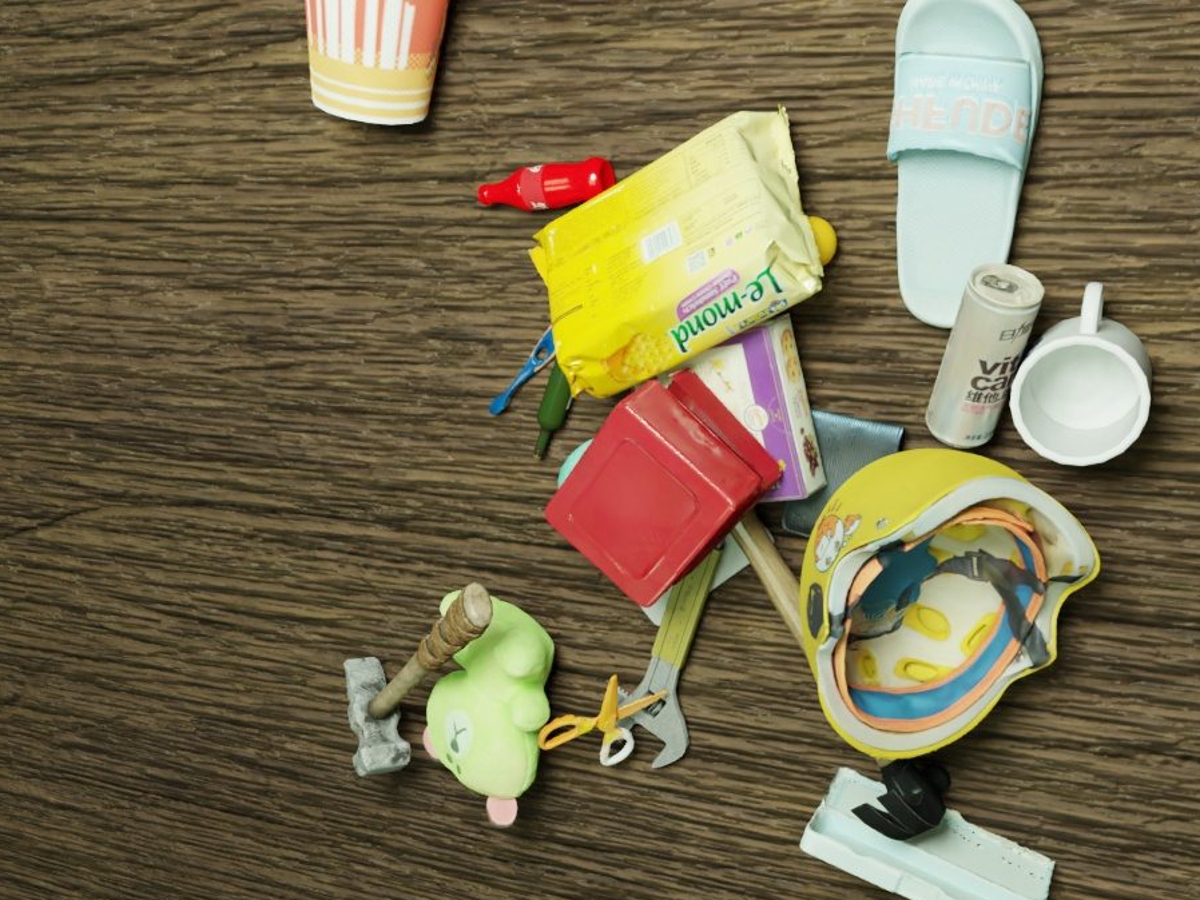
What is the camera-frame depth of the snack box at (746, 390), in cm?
100.4
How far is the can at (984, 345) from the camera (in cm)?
90.1
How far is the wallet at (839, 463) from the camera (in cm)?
100.6
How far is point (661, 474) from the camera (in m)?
0.936
